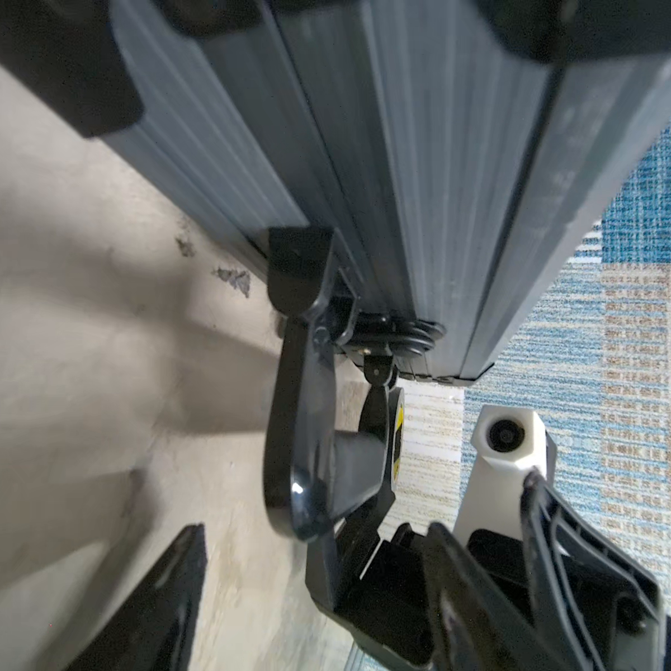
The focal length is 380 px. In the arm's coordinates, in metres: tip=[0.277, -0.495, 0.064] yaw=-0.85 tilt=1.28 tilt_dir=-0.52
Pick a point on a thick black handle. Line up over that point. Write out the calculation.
Thick black handle: at (303, 442)
Going straight down, the gripper lands at: (175, 506)
Error right in the picture ≈ -0.016 m (measured parallel to the ground, though from here the point appears right of the landing spot)
Error up in the picture ≈ 0.032 m
Picture right, in the arm's axes = (cos(yaw), sin(yaw)) = (cos(-0.85), sin(-0.85)) = (0.660, -0.751)
Picture up, in the arm's axes = (-sin(yaw), cos(yaw)) = (0.751, 0.660)
Move = error right × picture right + error up × picture up = -0.016 × (0.660, -0.751) + 0.032 × (0.751, 0.660) = (0.013, 0.033) m
New position = tip + move = (0.277, -0.495) + (0.013, 0.033) = (0.290, -0.462) m
Length of the move = √(0.013² + 0.033²) = 0.035 m
Lined up before the move (within 0.02 m)? 0.035 ≥ 0.02, so no
